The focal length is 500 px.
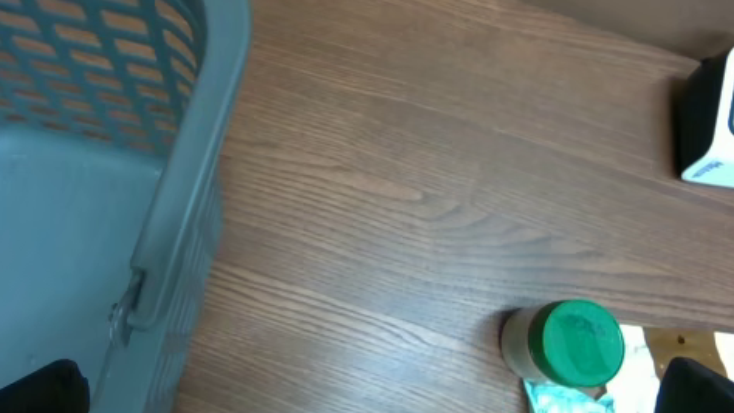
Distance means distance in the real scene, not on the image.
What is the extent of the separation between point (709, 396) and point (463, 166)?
42.6 centimetres

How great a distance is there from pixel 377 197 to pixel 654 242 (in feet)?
0.920

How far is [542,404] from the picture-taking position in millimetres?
427

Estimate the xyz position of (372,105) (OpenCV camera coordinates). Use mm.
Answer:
(5, -100, 506)

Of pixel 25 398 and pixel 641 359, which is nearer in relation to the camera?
pixel 25 398

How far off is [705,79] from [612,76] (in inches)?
3.36

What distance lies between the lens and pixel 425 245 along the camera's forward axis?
1.552 feet

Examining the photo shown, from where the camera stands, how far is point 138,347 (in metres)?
0.173

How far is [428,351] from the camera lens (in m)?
0.446

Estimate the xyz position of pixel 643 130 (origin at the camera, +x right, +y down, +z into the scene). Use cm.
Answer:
(29.2, -8.0, 53.7)

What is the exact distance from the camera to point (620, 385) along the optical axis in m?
0.447

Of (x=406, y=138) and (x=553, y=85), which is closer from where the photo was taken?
(x=406, y=138)

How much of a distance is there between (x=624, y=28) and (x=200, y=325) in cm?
54.4

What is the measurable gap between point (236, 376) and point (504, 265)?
0.262 metres

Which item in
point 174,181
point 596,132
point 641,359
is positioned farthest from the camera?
point 596,132

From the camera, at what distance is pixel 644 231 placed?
1.657ft

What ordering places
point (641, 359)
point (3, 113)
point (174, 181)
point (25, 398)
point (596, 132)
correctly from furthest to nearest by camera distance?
point (596, 132), point (641, 359), point (3, 113), point (174, 181), point (25, 398)

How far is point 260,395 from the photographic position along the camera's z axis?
0.419 metres

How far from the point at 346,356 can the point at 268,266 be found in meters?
0.104

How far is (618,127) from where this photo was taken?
535mm

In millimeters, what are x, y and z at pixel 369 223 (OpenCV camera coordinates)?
(2, 16, 472)

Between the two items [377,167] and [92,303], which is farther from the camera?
[377,167]

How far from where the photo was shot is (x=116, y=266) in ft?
1.329
